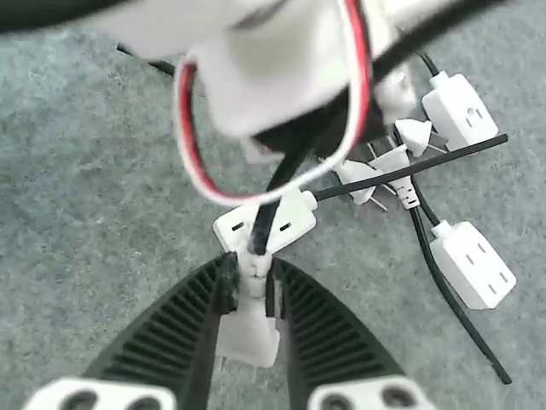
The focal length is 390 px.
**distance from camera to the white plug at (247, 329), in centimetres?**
Looks like 13.1 centimetres.

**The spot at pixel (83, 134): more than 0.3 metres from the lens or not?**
No

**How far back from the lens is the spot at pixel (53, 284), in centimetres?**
Roughly 18.7 centimetres.

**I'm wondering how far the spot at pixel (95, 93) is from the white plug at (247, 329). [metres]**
It comes to 0.156 metres.

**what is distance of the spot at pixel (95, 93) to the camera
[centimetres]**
It's 21.1 centimetres away.

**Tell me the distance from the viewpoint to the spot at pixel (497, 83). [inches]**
11.6 inches.

